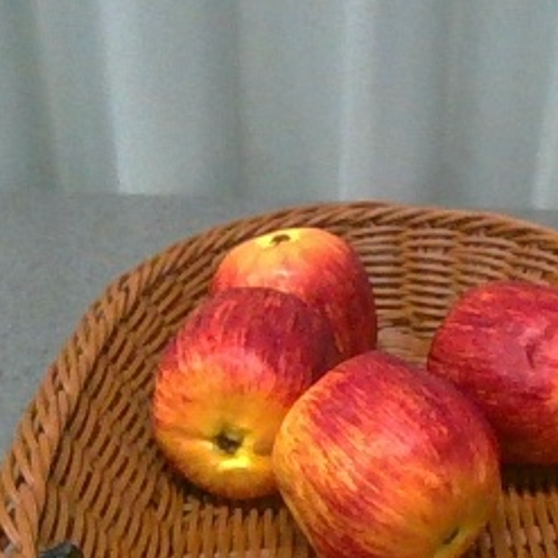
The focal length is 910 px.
Prompt: I'd like to know the width of the apple at 385,457.
Response: Close to 2.7 in.

